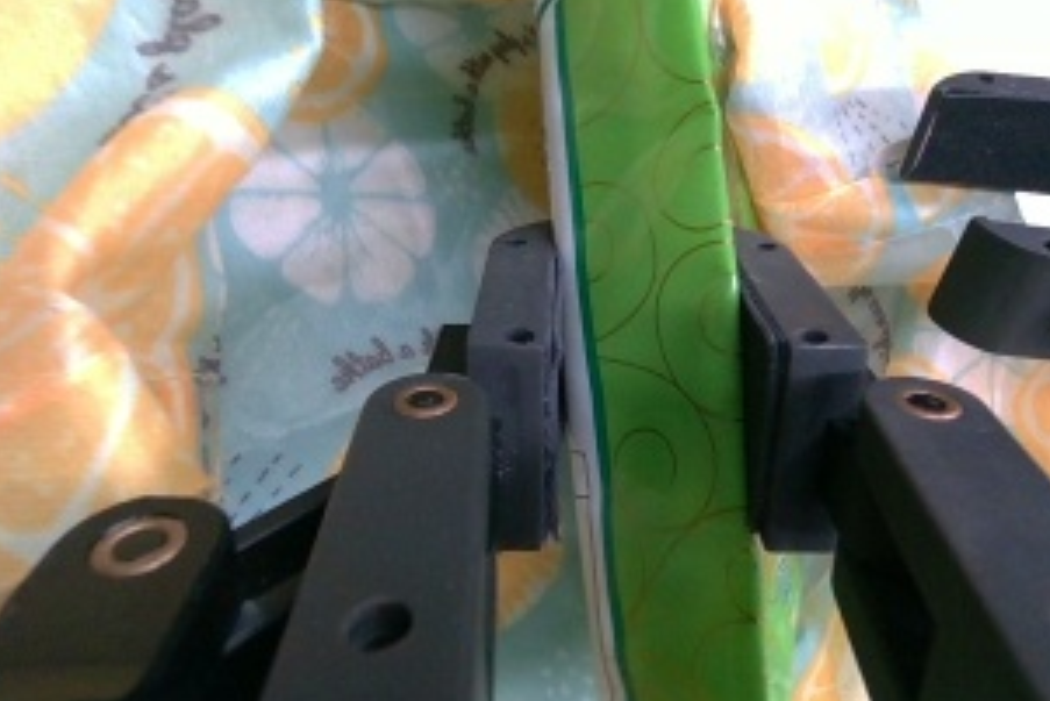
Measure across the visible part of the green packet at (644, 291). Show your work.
Real span: about 2.0 cm
Opposite edges: (568, 303), (733, 278)
Apparent span = sqrt((733 - 568)^2 + (303 - 278)^2) = 167 px
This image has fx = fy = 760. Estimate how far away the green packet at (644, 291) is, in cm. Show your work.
Distance from the camera = focal length * real span / apparent span = 760 * 2.0 / 167 = 9.1 cm
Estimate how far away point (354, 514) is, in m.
0.06
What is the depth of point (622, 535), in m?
0.09
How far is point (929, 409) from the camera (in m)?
0.07
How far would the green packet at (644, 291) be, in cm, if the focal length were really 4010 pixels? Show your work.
Distance from the camera = focal length * real span / apparent span = 4010 * 2.0 / 167 = 48.0 cm
